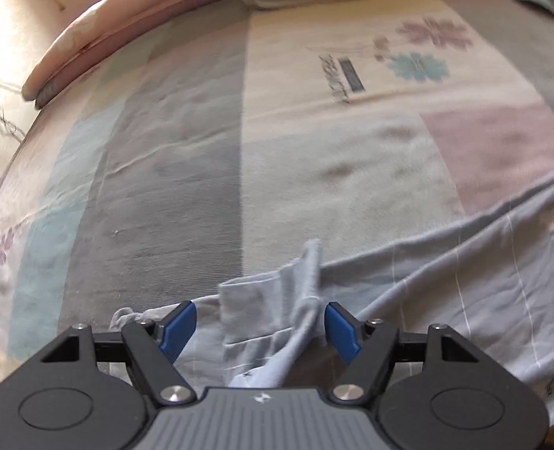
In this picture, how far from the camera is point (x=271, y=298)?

approx. 19.2 cm

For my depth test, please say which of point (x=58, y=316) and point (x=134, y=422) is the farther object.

point (x=58, y=316)

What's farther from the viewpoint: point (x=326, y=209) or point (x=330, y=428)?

point (x=326, y=209)

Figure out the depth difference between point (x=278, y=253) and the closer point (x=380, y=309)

approx. 4.6 cm

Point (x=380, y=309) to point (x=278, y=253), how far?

approx. 8.3 cm

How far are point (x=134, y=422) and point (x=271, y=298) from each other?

approx. 14.9 cm

